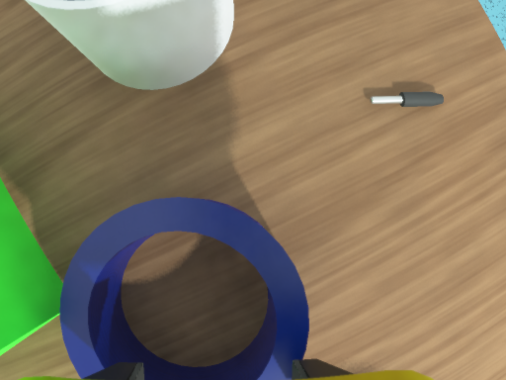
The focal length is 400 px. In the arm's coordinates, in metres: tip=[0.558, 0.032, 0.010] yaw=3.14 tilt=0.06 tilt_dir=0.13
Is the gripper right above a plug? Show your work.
Plug: at (410, 99)
Where the gripper would land: (223, 334)
Gap right in the image ≈ 0.099 m
Gap up in the image ≈ 0.119 m
Image right, in the arm's axes = (cos(yaw), sin(yaw)) = (cos(3.14), sin(3.14)) = (-1.000, 0.002)
Image up, in the arm's axes = (-sin(yaw), cos(yaw)) = (-0.002, -1.000)
Move = gap right · image right + gap up · image up = 0.099 · (-1.000, 0.002) + 0.119 · (-0.002, -1.000) = (-0.099, -0.119) m
New position = tip + move = (0.558, 0.032) + (-0.099, -0.119) = (0.459, -0.087) m
Length of the move = √((-0.099)² + (-0.119)²) = 0.155 m
Lined up (within 0.02 m)? 0.155 ≥ 0.02, so no
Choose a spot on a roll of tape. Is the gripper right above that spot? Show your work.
Roll of tape: at (108, 326)
Where the gripper would land: (223, 334)
Gap right in the image ≈ -0.052 m
Gap up in the image ≈ 0.012 m
Image right, in the arm's axes = (cos(yaw), sin(yaw)) = (cos(3.14), sin(3.14)) = (-1.000, 0.002)
Image up, in the arm's axes = (-sin(yaw), cos(yaw)) = (-0.002, -1.000)
Move = gap right · image right + gap up · image up = -0.052 · (-1.000, 0.002) + 0.012 · (-0.002, -1.000) = (0.052, -0.012) m
New position = tip + move = (0.558, 0.032) + (0.052, -0.012) = (0.610, 0.020) m
Length of the move = √(0.052² + (-0.012)²) = 0.053 m
Lined up (within 0.02 m)? 0.053 ≥ 0.02, so no
